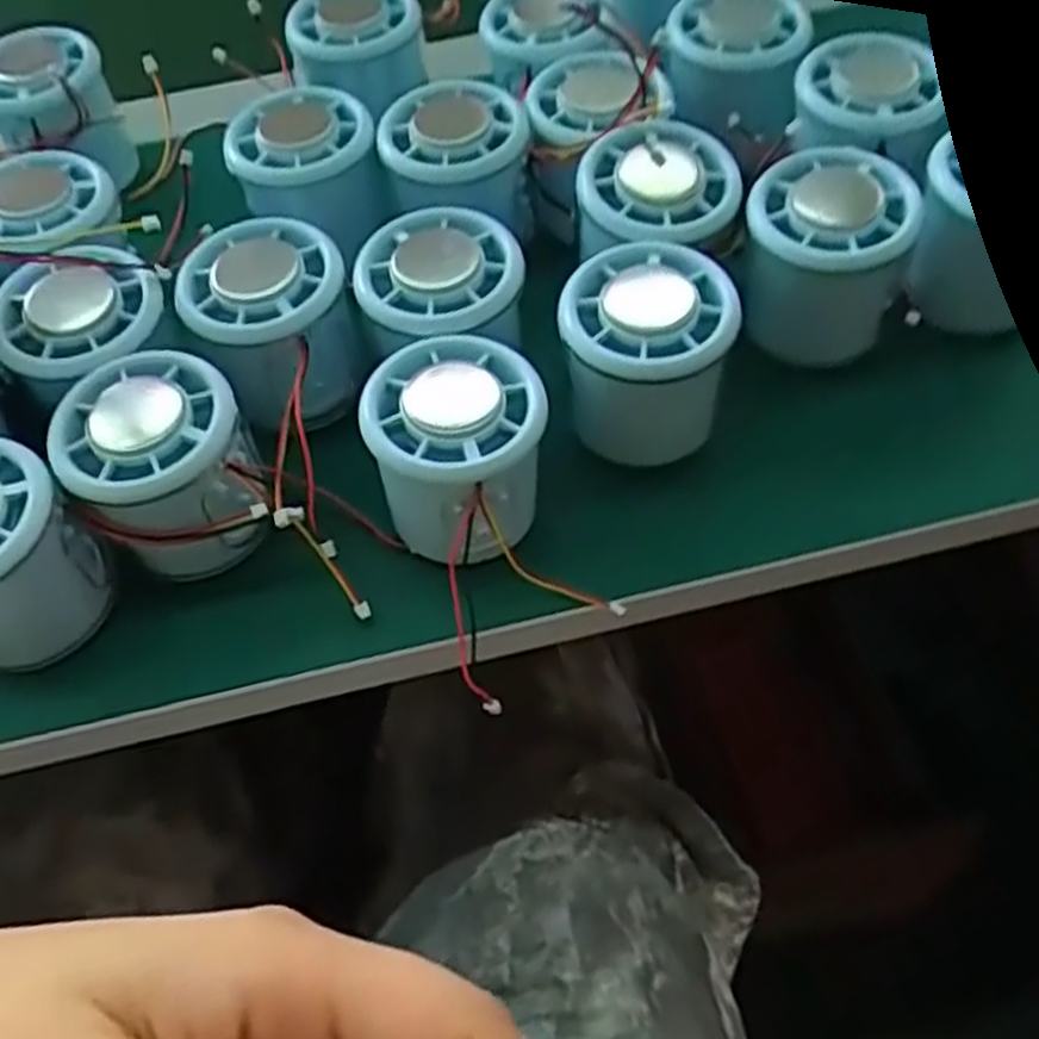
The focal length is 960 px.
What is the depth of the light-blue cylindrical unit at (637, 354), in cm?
32.5
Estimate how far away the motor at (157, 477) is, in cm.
31.0
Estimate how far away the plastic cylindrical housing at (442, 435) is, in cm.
30.8
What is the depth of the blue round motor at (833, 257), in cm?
34.8
